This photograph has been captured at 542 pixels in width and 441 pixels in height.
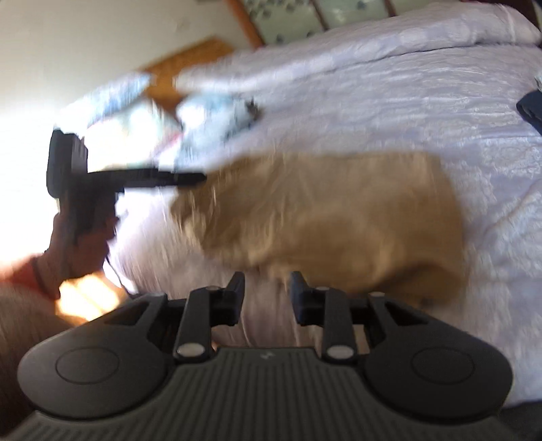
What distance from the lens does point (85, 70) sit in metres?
1.040

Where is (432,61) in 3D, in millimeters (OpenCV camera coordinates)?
(510, -476, 535)

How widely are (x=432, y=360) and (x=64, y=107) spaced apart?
1649 millimetres

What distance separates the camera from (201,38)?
1676 mm

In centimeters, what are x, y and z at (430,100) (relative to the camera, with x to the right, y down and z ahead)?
(33.1, -23.5, 38.9)

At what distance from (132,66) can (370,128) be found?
5.297ft

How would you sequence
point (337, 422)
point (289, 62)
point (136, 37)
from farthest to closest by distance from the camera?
point (136, 37) > point (289, 62) > point (337, 422)

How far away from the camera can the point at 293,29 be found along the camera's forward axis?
1.890 meters

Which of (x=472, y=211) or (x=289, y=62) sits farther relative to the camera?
(x=289, y=62)

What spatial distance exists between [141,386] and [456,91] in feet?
2.041

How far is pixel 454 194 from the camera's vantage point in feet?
0.732

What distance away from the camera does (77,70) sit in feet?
3.287

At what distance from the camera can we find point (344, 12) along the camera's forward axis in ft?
5.163

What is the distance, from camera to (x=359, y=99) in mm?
537

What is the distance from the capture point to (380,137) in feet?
1.246

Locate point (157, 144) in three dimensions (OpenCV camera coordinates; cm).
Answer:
(-47.0, -32.0, 100.4)

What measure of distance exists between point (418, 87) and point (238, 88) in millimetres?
892

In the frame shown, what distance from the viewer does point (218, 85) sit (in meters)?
1.192

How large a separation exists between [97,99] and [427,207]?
3.863ft

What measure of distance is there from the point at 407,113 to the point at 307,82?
1.924 ft

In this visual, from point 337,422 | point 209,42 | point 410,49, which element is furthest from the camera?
point 209,42

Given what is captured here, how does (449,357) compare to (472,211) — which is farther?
(472,211)
